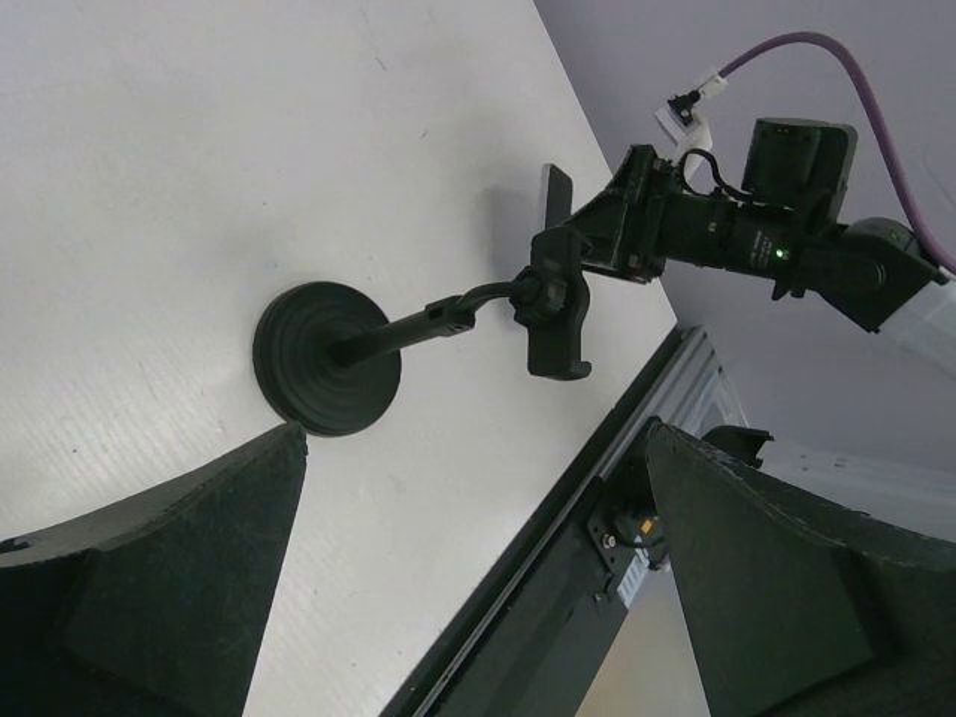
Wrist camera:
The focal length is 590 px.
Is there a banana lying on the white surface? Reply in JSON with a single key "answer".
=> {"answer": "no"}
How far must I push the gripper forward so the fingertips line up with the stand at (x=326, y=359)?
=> 183mm ahead.
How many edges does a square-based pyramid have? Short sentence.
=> A square-based pyramid has eight edges.
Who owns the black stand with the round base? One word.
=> Unknown
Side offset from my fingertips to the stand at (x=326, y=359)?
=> 108mm left or so.
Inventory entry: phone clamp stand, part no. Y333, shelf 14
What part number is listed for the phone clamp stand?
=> The listed part number is Y333.
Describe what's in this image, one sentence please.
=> A wrist or gripper camera view, with dark jaws at the bottom edge, shows a black round-based stand with a clamp on a white table, and a black robot arm with a purple cable reaching in from the right.
